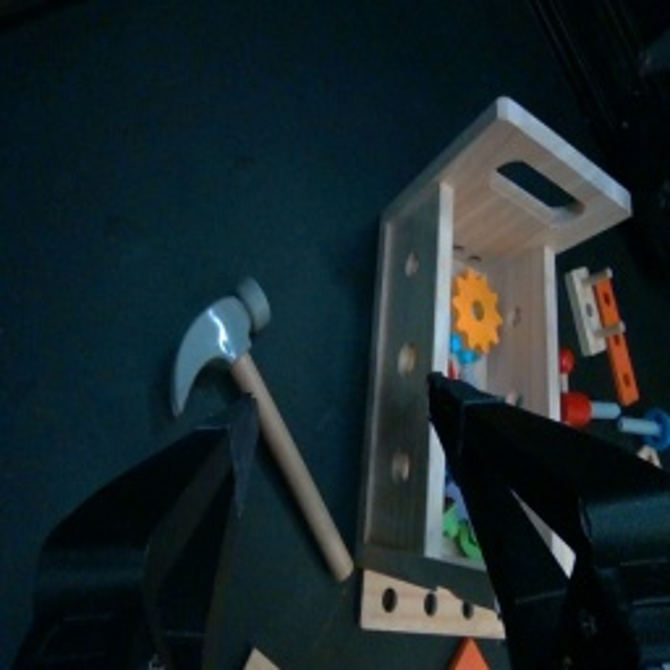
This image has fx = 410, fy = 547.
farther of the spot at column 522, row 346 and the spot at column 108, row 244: The spot at column 522, row 346.
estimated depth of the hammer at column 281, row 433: 10.0 inches.
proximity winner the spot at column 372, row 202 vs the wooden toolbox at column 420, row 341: The wooden toolbox at column 420, row 341.
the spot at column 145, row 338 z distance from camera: 9.6 inches.
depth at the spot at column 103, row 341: 9.2 inches.
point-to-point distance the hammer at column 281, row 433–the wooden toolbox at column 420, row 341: 3.9 inches.
